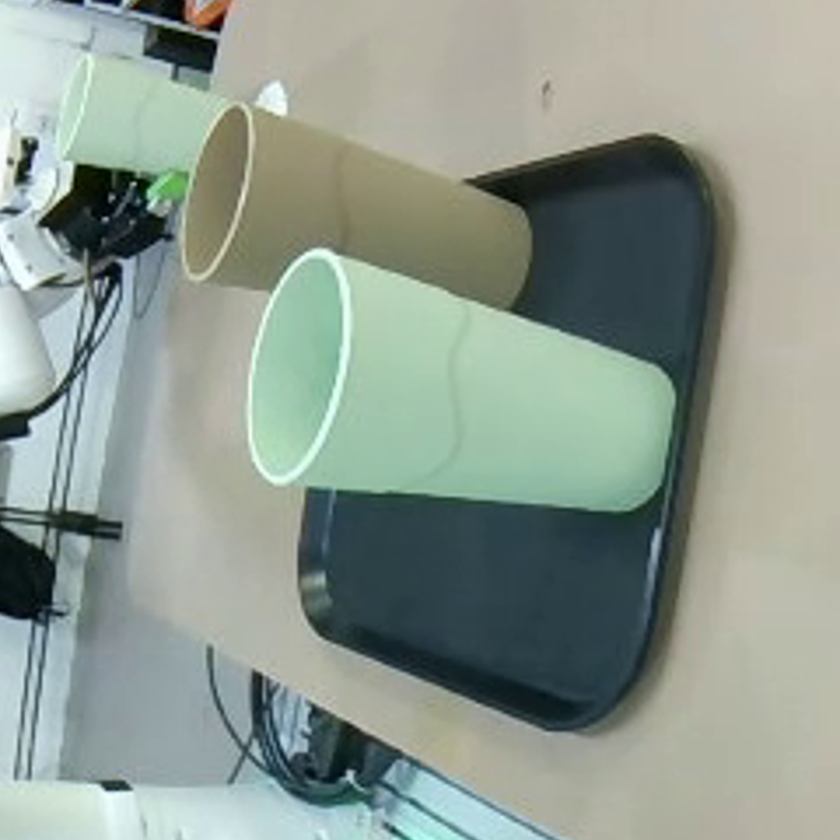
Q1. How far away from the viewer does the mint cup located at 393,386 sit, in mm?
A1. I'd estimate 429 mm.

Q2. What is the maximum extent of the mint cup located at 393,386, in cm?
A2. Best guess, 16.9 cm.

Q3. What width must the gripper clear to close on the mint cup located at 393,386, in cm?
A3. Around 7.1 cm across.

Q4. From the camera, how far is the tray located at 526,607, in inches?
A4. About 23.3 in.

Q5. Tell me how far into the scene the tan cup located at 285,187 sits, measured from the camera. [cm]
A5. The camera is 53.2 cm from the tan cup located at 285,187.

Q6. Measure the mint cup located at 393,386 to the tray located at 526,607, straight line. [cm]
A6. Around 18.7 cm.

